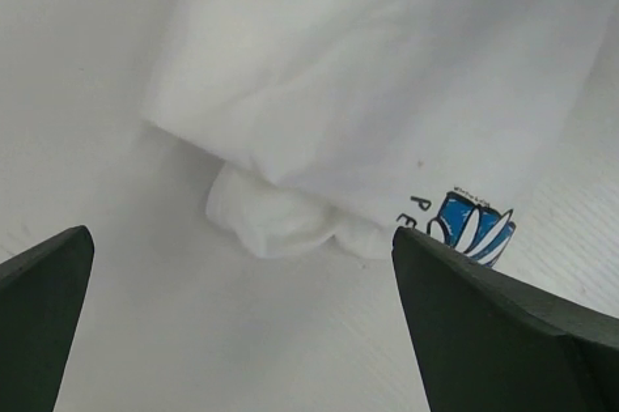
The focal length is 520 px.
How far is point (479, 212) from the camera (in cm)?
26.1
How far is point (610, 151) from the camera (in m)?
0.27
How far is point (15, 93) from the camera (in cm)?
33.7
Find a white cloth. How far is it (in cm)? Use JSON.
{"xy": [389, 22], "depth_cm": 25.5}
